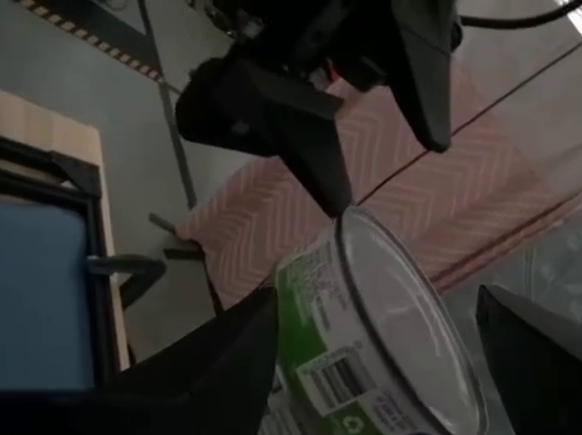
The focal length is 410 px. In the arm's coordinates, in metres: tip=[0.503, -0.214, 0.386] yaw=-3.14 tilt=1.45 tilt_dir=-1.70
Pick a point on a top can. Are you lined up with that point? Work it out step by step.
Top can: pixel (371, 337)
Spot straight below the gripper: (344, 322)
Gap right in the image ≈ 0.006 m
Gap up in the image ≈ -0.004 m
Image right, in the arm's axes = (cos(yaw), sin(yaw)) = (cos(-3.14), sin(-3.14)) = (-1.000, -0.002)
Image up, in the arm's axes = (-sin(yaw), cos(yaw)) = (0.002, -1.000)
Move = gap right × image right + gap up × image up = 0.006 × (-1.000, -0.002) + (-0.004) × (0.002, -1.000) = (-0.006, 0.004) m
New position = tip + move = (0.503, -0.214) + (-0.006, 0.004) = (0.497, -0.210) m
Distance to move = √((-0.006)² + 0.004²) = 0.007 m
Lined up (within 0.02 m)? 0.007 < 0.02, so yes
